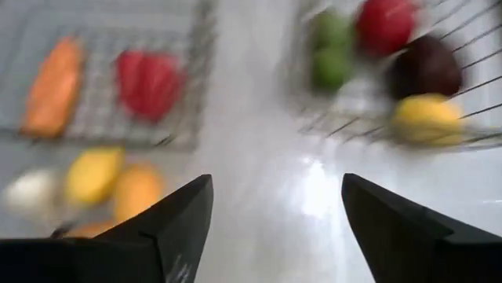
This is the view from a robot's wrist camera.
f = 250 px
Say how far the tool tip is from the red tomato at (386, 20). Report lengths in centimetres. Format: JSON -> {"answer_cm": 25.4}
